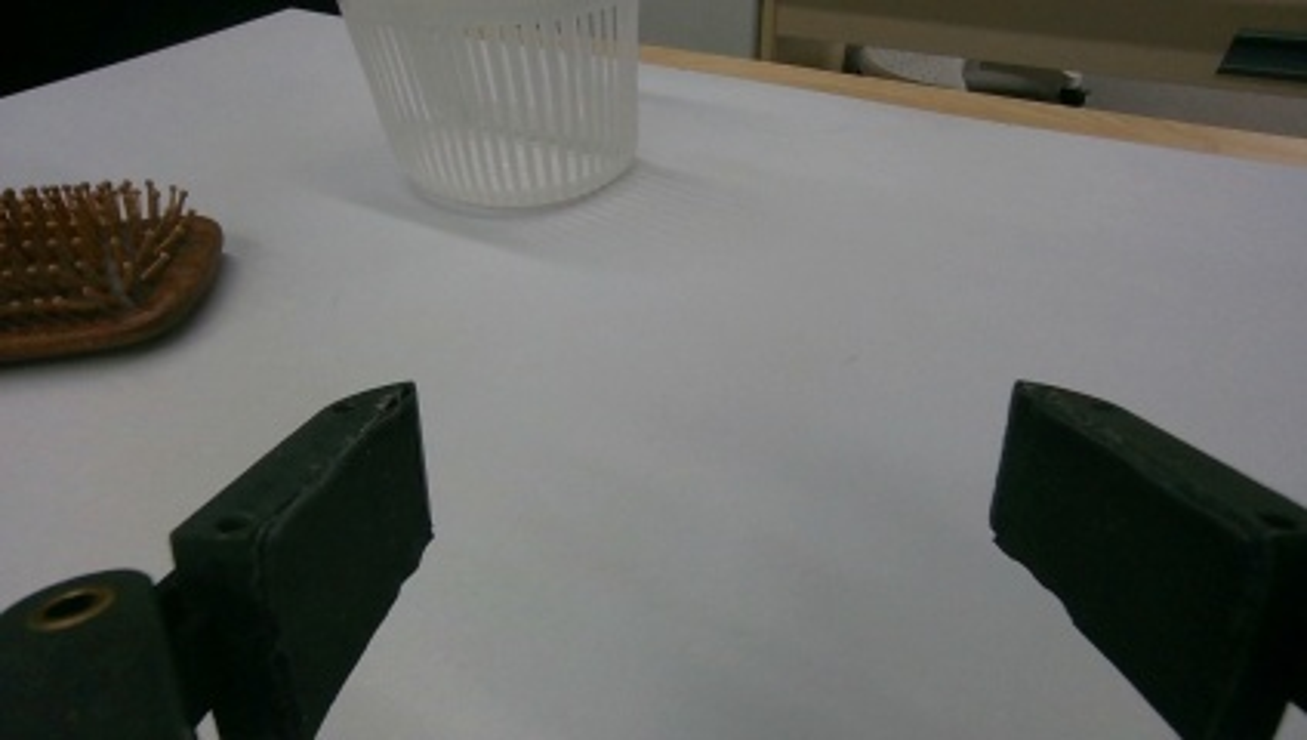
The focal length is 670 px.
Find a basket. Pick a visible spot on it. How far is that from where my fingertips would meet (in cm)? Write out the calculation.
Where the fingertips would meet: pixel (705, 408), depth ≈ 11.2 cm
Basket: pixel (494, 94), depth ≈ 27.4 cm
Forward = object depth - fingertip depth = 27.4 - 11.2 = 16.2 cm
Right of the fingertips ≈ -7.3 cm
Down from the fingertips ≈ -12.0 cm
Distance = sqrt(forward^2 + right^2 + down^2) = sqrt(16.2^2 + (-7.3)^2 + (-12.0)^2) = 21.4 cm
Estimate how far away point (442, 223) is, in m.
0.309
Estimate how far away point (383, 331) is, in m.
0.252
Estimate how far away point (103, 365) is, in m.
0.244
